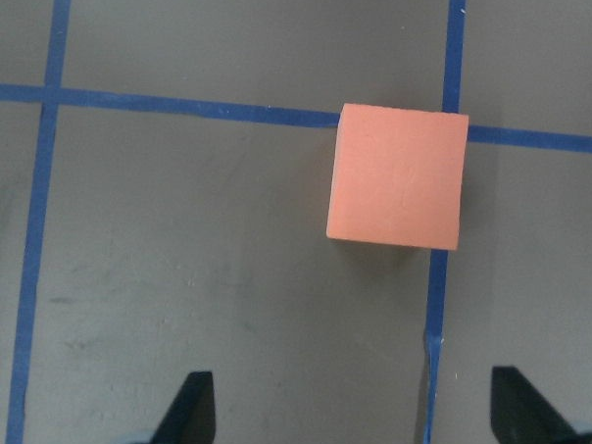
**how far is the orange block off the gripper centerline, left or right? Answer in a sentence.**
Measured left/right from the fingertips, the orange block sits 0.026m right.

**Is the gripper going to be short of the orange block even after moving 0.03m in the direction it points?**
yes

